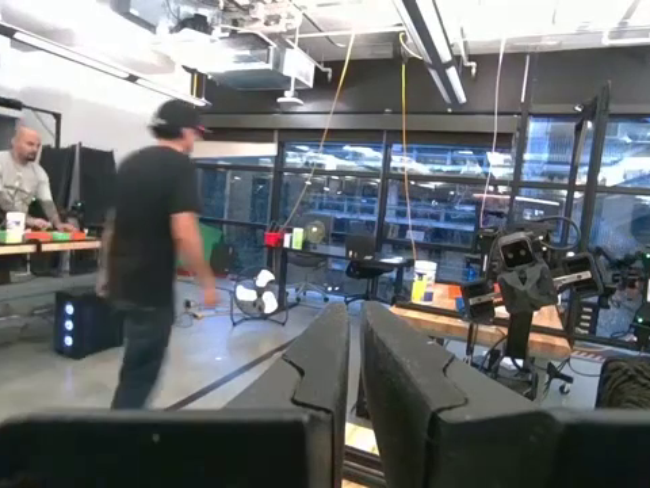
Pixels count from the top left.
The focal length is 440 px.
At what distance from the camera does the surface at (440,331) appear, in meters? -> It's about 1.879 m away.
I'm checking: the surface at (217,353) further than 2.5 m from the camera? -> Yes
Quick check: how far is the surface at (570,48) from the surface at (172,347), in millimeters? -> Looks like 4765 mm.
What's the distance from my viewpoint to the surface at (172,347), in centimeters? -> Somewhere near 356.4 cm.
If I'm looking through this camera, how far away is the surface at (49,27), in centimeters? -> Roughly 385.7 cm from the viewpoint.
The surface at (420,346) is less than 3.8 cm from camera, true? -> No
